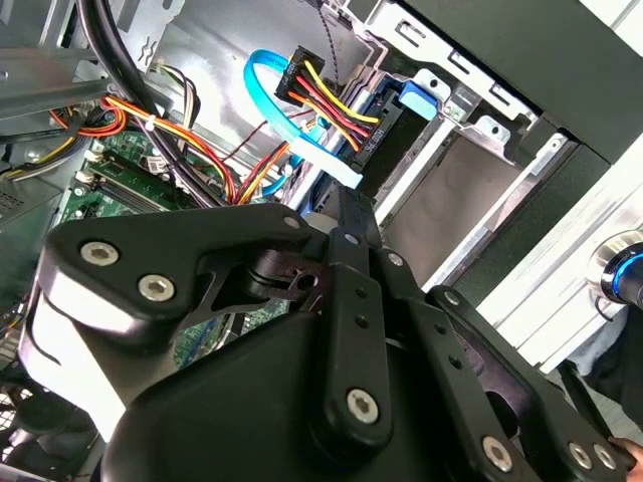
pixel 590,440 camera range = 3.3 inches
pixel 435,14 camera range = 5.7 inches
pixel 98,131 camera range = 11.3 inches
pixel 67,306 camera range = 2.7 inches
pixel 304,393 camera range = 2.8 inches
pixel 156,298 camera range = 2.7 inches
